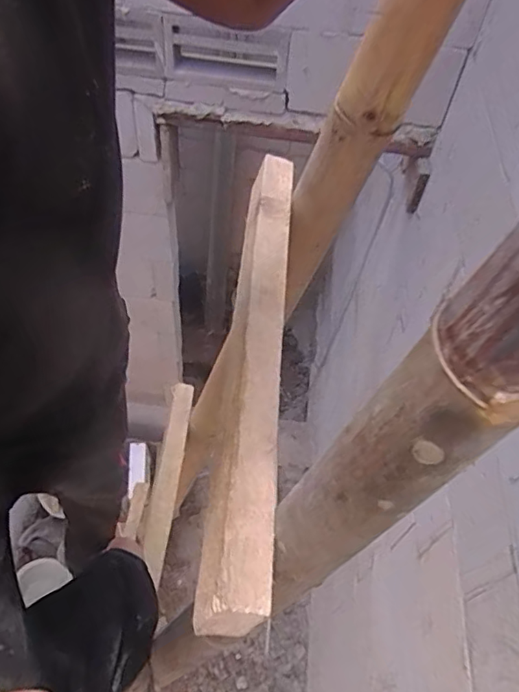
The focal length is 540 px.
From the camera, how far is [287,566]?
1.137 ft

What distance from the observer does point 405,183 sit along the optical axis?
60.95 inches

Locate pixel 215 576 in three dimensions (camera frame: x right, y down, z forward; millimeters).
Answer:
(-27, 141, 331)

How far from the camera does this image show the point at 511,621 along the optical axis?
0.719 meters

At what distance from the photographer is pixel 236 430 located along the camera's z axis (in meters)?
0.388

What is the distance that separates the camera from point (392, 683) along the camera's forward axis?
1.163 metres

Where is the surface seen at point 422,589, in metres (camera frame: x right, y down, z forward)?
(0.320, 0.478, 1.063)

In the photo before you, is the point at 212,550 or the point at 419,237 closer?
the point at 212,550

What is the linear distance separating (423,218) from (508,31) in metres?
0.457

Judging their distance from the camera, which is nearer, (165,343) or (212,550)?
(212,550)

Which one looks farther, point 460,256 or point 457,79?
point 457,79

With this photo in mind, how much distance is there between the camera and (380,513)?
0.896 ft

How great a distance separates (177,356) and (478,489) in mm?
1647

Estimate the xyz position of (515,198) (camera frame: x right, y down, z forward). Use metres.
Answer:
(0.425, -0.246, 0.899)

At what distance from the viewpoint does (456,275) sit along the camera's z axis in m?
1.100

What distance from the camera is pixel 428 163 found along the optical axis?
1386 millimetres

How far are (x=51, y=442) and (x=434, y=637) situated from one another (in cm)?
80.9

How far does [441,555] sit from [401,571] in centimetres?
23.9

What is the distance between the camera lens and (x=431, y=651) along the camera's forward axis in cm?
97.3

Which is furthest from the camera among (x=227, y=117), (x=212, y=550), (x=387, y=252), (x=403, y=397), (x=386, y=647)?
(x=387, y=252)

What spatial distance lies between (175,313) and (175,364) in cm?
30.8

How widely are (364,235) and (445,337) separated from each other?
1.796 m

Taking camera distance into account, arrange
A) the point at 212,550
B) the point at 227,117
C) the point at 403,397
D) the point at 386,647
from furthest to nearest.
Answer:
1. the point at 227,117
2. the point at 386,647
3. the point at 212,550
4. the point at 403,397
